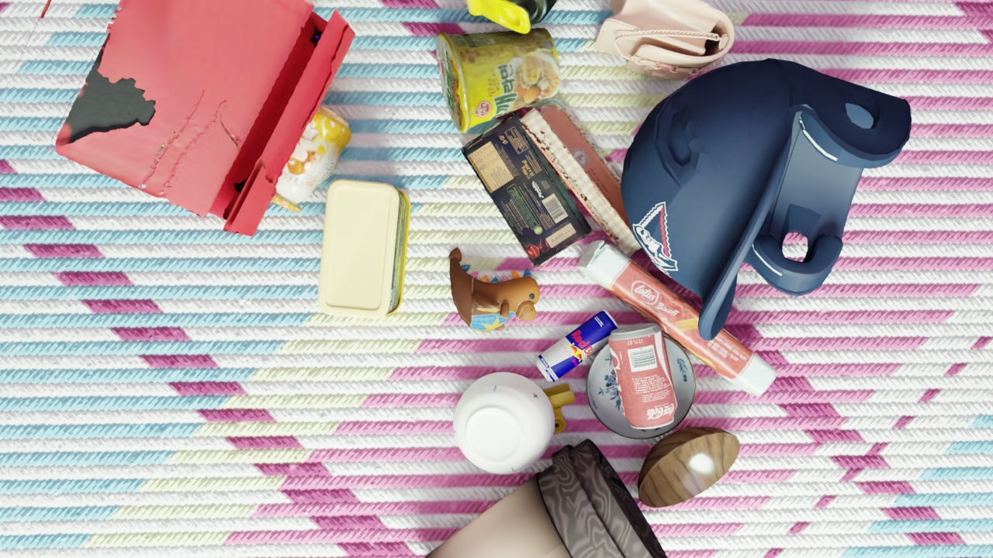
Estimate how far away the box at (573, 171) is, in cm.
74.3
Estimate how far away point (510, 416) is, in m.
0.70
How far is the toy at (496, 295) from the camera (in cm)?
75.3
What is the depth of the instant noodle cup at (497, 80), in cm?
72.2
